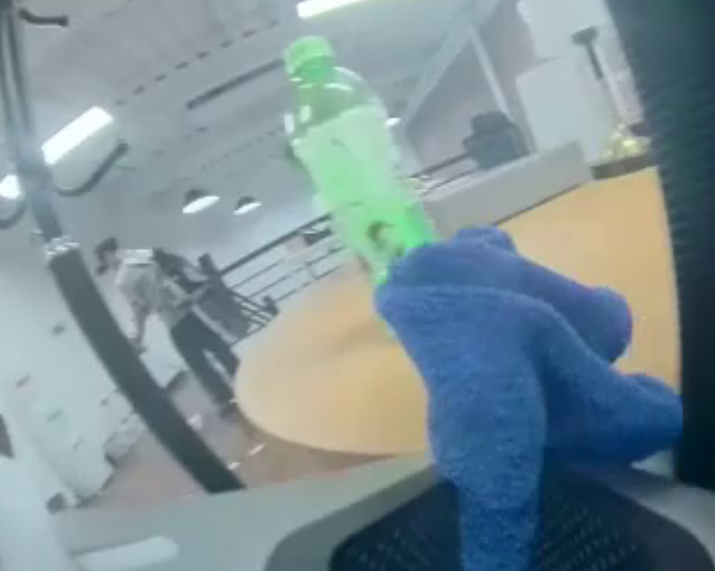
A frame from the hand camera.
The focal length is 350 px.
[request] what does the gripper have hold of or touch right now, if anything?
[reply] It looks to be touching a blue cloth that's bunched up around a green bottle.
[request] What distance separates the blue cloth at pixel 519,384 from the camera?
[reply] 8 cm
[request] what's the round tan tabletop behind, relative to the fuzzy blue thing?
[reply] It's behind the blue cloth.
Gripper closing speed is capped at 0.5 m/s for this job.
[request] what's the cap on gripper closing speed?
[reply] 0.5 m/s
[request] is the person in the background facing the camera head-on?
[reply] No, they're turned sideways.
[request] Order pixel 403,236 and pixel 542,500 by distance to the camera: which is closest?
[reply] pixel 542,500
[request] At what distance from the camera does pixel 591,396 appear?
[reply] 7 cm
